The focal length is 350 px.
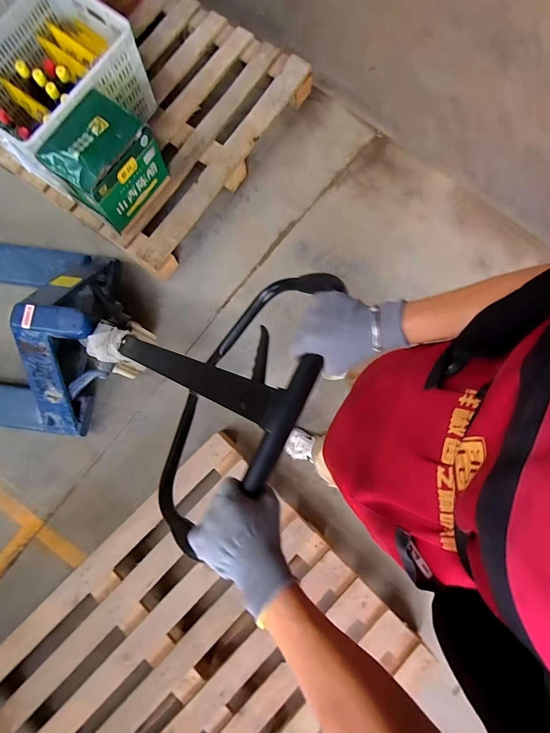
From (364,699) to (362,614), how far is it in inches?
40.85

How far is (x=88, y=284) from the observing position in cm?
121.4

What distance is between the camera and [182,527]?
449mm

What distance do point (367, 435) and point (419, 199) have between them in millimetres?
1307

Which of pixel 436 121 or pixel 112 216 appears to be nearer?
pixel 112 216

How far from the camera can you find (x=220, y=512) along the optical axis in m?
0.369

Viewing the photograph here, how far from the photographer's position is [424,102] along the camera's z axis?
1.589 m

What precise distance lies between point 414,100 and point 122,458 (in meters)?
1.960

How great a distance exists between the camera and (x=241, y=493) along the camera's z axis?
38.5 centimetres

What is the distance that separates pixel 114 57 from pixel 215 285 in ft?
2.598

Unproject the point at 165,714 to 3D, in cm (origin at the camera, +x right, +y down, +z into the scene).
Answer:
(-34.1, 108.9, 109.3)

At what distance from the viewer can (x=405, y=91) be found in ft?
5.119

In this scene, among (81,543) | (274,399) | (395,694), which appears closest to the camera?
(395,694)

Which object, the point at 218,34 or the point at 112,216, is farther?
the point at 218,34

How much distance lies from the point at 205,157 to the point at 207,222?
249 mm

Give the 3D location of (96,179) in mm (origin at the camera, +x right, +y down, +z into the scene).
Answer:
(-544, -570, 1064)

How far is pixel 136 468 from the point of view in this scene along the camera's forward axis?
1.269m

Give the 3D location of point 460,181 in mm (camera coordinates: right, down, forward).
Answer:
(796, -796, 1503)

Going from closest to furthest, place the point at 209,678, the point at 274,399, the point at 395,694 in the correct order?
the point at 395,694, the point at 274,399, the point at 209,678

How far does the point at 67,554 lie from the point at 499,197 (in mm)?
2211

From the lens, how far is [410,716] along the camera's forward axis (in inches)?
10.49

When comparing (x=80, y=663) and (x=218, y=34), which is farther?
(x=218, y=34)

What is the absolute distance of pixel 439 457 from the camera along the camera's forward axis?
0.389 metres
